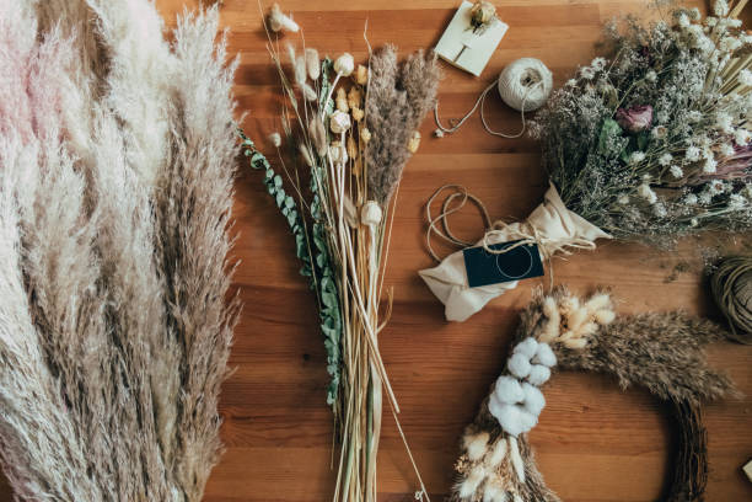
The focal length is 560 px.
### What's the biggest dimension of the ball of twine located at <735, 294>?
approximately 3.8 inches

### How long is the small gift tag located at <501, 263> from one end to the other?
approximately 3.3 inches

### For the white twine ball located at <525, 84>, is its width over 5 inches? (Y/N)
N

